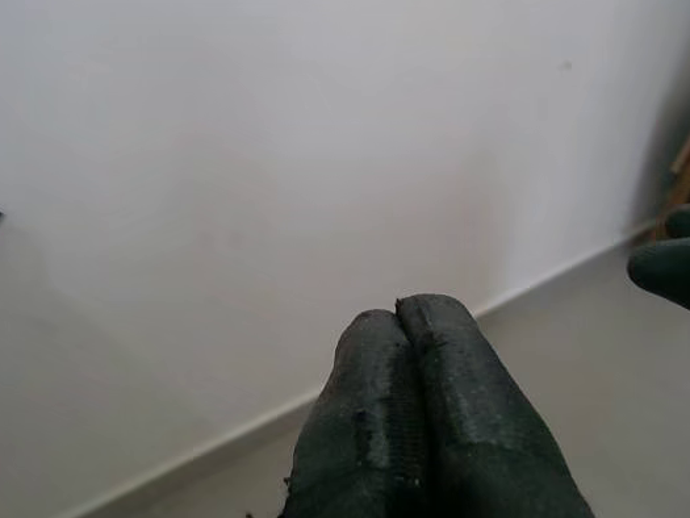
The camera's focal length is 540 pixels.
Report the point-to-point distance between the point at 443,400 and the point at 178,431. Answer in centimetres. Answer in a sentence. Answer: It's about 92.3 cm.
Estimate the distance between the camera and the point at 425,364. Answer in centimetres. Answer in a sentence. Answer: I'd say 7.3 cm.
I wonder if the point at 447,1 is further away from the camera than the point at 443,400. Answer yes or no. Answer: yes
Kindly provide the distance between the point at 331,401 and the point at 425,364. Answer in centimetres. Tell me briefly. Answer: Straight line: 1.4 cm.
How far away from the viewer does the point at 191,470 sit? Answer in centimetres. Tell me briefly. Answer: 94.8 cm, roughly.
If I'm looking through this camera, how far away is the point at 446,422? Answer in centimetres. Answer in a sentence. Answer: It's roughly 6.3 cm from the lens.
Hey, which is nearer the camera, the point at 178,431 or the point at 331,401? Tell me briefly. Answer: The point at 331,401, I think.
